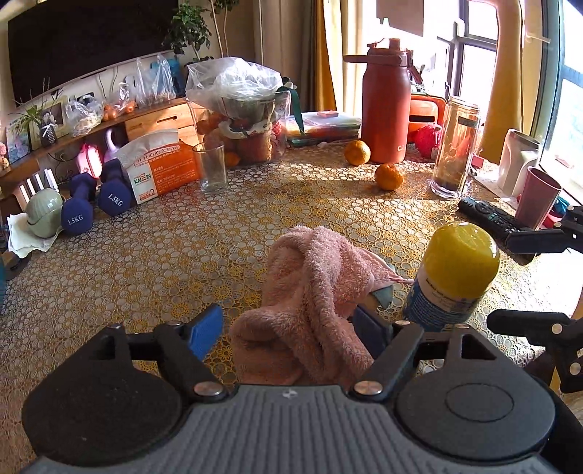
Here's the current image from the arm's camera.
Give a pixel on the pink towel, and its distance along the optical axis in inches.
Answer: x=310, y=292, 7.3 inches
Point to the orange tissue box.
Answer: x=160, y=168
Locate the red bottle with one point.
Answer: x=386, y=106
